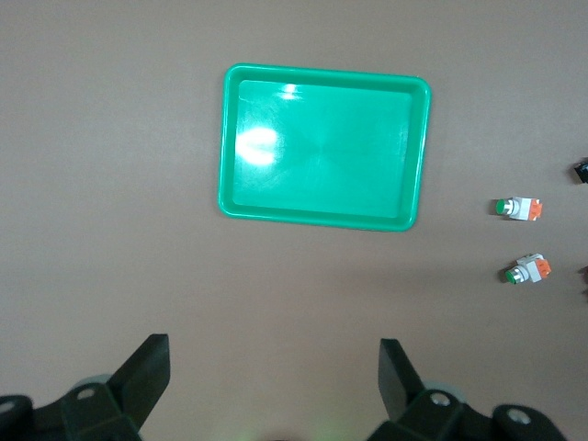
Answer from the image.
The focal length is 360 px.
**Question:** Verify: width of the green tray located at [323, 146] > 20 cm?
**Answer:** yes

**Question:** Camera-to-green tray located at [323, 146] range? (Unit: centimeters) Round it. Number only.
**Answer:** 61

